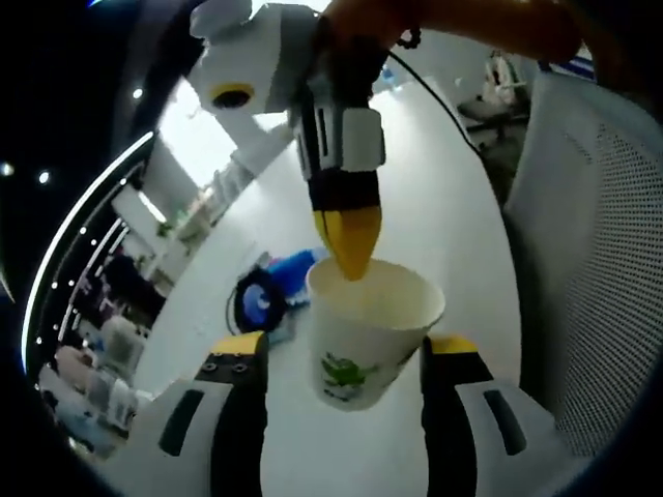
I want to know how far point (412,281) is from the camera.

12.1 cm

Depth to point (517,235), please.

20.0 cm

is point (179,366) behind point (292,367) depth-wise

yes

